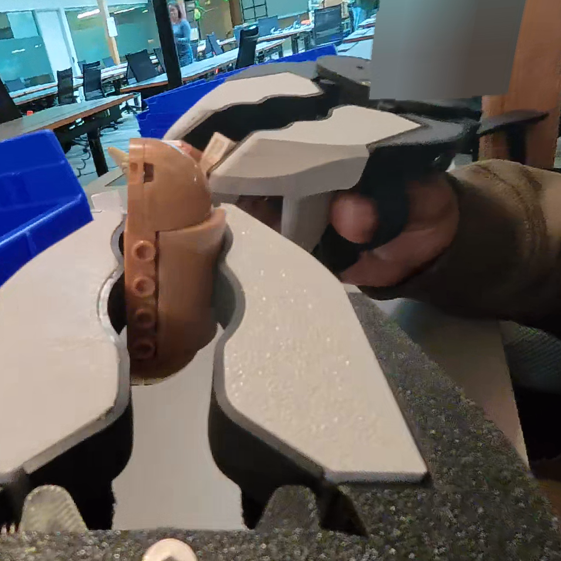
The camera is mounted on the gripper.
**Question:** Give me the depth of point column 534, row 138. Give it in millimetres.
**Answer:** I'd estimate 1585 millimetres.

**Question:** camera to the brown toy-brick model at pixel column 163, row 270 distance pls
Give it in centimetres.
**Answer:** Depth: 10.1 centimetres.

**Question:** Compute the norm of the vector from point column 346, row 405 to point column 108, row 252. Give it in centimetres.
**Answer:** Around 5.8 centimetres.

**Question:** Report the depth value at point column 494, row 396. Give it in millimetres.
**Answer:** Approximately 273 millimetres.

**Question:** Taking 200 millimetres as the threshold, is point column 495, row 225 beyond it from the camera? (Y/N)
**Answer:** Y

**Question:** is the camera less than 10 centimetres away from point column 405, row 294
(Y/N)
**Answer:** N

